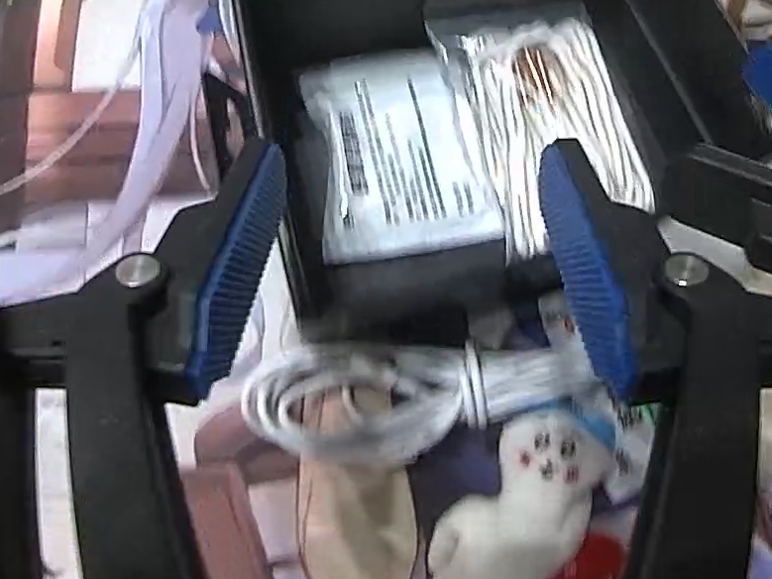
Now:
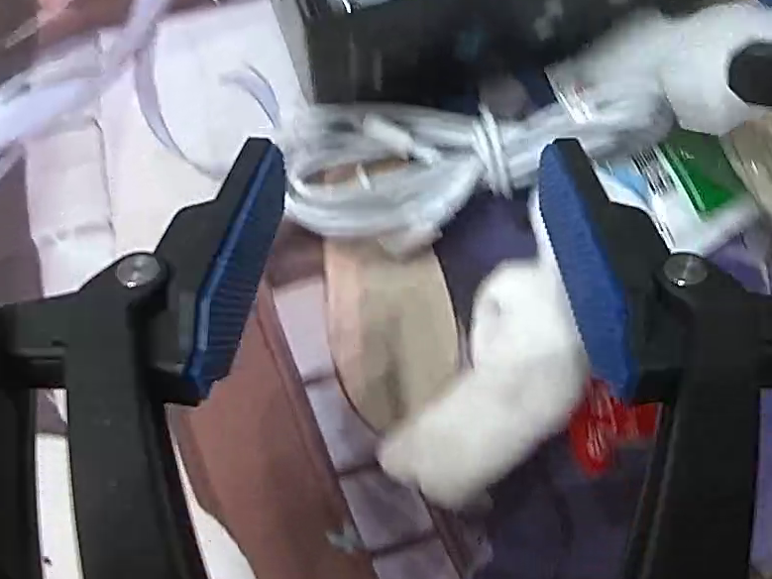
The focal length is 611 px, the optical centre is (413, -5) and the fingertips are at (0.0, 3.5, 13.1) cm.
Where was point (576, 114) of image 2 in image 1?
[562, 352]
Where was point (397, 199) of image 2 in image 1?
[378, 427]
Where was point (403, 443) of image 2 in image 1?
out of view
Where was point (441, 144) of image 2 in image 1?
[426, 380]
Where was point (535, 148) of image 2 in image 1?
[516, 390]
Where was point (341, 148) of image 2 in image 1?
[326, 377]
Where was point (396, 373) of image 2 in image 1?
out of view
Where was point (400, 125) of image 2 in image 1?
[386, 362]
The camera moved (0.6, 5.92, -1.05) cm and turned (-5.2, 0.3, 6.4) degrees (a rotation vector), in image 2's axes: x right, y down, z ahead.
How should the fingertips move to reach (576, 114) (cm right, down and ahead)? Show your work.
Match in image 1: (562, 352)
Lens distortion: too large to triangulate
Depth by eye ≈ 18.2 cm
Right of the camera ≈ 5.0 cm
Down from the camera ≈ 3.7 cm
From the fingertips = (right, down, depth) − fingertips = (5.0, 3.7, 18.2) − (0.0, 3.5, 13.1) = (5.0, 0.2, 5.1) cm
If I closed now, would that point be between the fingertips? no
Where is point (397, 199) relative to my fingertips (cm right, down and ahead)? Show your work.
Match in image 1: (378, 427)
Lens distortion: too large to triangulate
Depth by eye ≈ 16.7 cm
Right of the camera ≈ -0.4 cm
Down from the camera ≈ 5.8 cm
From the fingertips = (right, down, depth) − fingertips = (-0.4, 5.8, 16.7) − (0.0, 3.5, 13.1) = (-0.4, 2.3, 3.6) cm
If I closed now, would that point be between the fingertips? no
